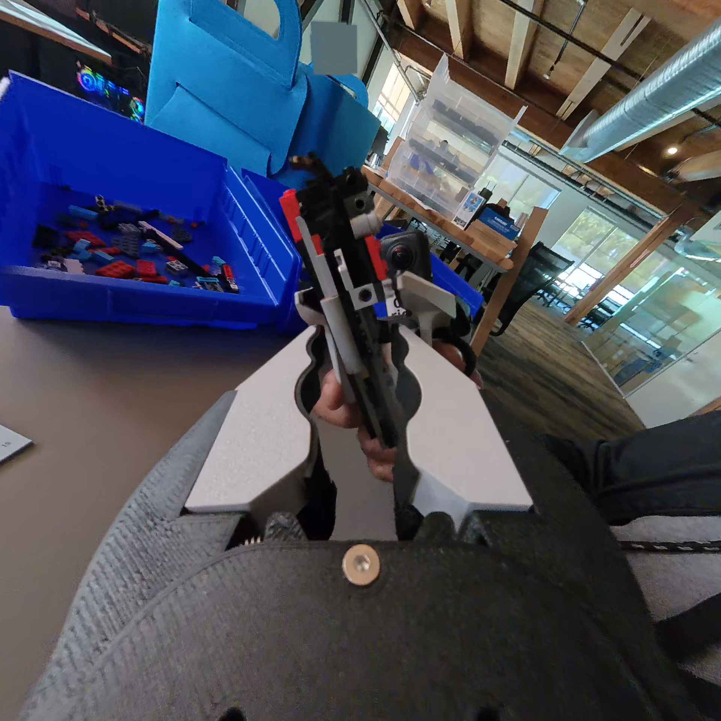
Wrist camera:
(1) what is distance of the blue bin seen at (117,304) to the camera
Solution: About 24.0 centimetres.
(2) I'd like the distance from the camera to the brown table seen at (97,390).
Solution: About 21.9 centimetres.
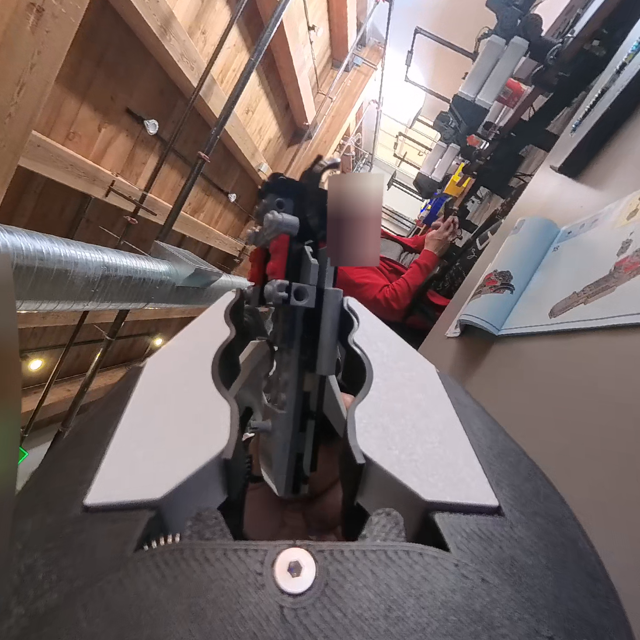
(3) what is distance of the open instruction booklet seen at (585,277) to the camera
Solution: About 28.6 centimetres.
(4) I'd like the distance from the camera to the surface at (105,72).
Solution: About 258.1 centimetres.
